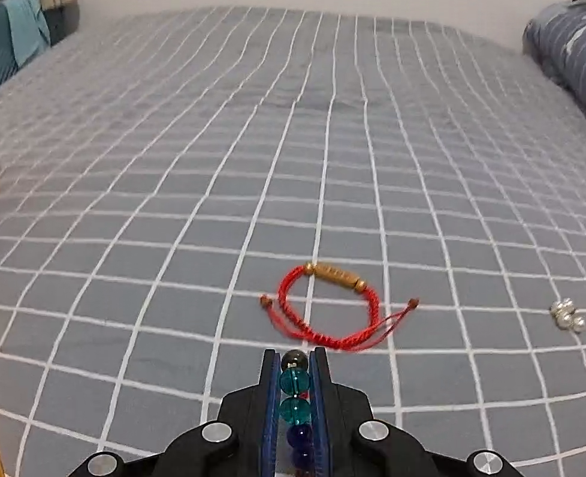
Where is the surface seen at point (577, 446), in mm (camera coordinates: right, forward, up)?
(170, 142, -117)

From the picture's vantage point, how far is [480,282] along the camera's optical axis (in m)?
0.242

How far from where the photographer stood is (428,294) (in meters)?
0.232

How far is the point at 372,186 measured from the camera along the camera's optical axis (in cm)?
33.8

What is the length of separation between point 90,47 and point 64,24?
0.350 m

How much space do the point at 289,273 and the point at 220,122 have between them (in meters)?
0.284

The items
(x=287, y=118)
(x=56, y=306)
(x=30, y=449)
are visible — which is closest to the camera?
(x=30, y=449)

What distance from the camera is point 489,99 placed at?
62.9 cm

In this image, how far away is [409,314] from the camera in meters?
0.218

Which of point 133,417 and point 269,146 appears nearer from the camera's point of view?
point 133,417

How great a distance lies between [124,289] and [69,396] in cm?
8.1

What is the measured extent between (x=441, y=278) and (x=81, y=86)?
2.287 ft

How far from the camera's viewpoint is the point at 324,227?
0.283 meters

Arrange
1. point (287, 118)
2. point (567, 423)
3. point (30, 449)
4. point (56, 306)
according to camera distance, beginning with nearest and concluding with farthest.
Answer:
point (30, 449) < point (567, 423) < point (56, 306) < point (287, 118)

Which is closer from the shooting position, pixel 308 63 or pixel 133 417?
pixel 133 417

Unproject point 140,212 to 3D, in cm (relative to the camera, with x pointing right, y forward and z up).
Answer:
(-12.6, 28.8, 2.4)

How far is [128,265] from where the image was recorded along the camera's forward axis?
238mm

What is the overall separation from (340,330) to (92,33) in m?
1.088

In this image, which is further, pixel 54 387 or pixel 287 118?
pixel 287 118

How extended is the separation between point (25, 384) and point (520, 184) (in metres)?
0.505

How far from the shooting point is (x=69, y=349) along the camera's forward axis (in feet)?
0.597

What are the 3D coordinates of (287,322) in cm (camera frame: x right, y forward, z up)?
(-0.3, 21.0, -4.9)

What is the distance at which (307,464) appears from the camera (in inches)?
4.02
